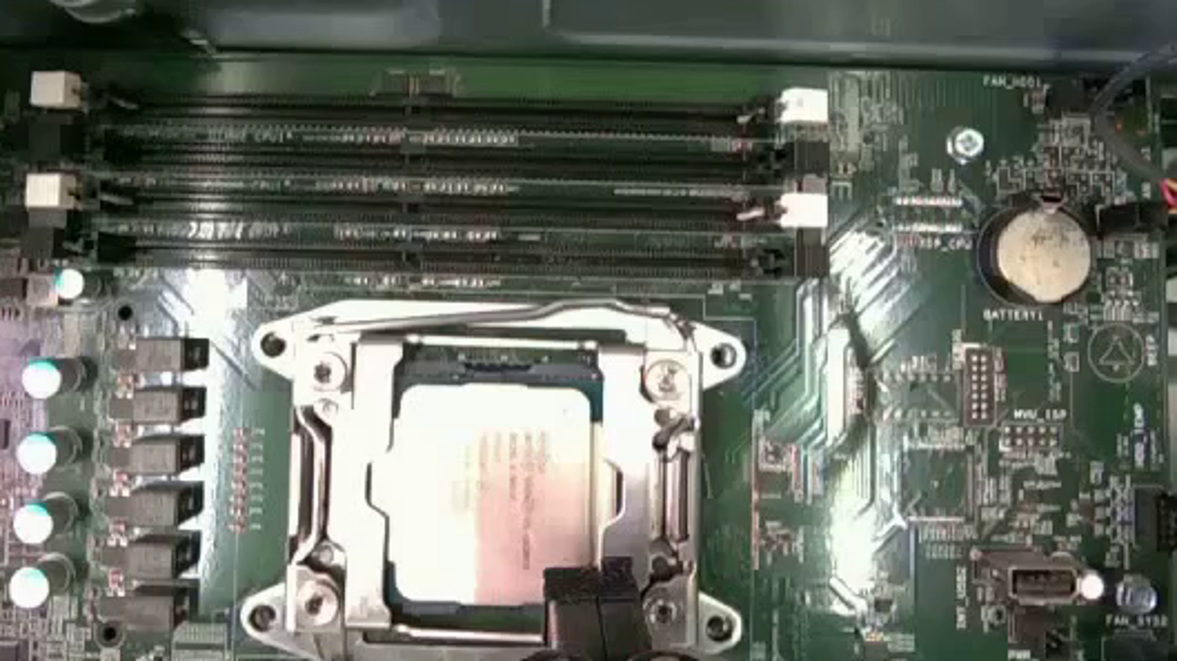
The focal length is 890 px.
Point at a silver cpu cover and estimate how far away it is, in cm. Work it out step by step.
Location: (483, 448)
Endpoints: (291, 487), (698, 490)
Size in pixels = √((698 - 291)² + (490 - 487)²) = 407 px
Real size ≈ 8.2 cm
Distance from the camera = focal length × real size / size in pixels = 890 × 8.2 / 407 = 17.9 cm
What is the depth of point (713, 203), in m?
0.187
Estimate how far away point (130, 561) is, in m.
0.179
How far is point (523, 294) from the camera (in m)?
0.184
